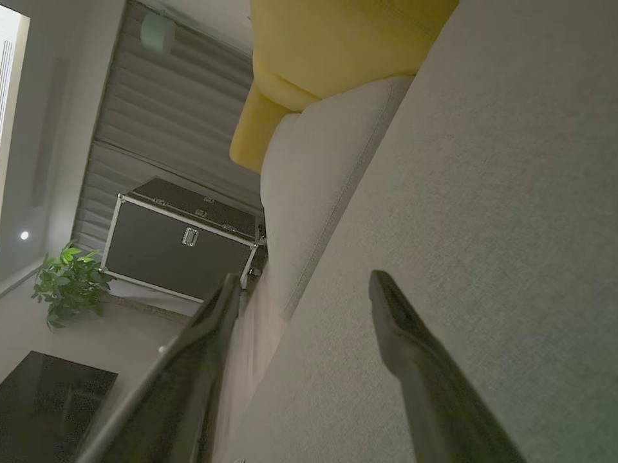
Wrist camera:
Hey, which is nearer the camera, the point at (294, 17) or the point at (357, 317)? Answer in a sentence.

The nearer one is the point at (357, 317).

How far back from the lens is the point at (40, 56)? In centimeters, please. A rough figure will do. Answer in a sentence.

That's 256 cm.

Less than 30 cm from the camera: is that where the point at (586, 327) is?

Yes.

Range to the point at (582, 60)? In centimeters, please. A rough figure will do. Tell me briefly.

Approximately 17 cm.

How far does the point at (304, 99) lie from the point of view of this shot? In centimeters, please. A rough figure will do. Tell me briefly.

162 cm from the camera.

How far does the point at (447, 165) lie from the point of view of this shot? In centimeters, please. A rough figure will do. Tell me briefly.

Somewhere near 24 cm.

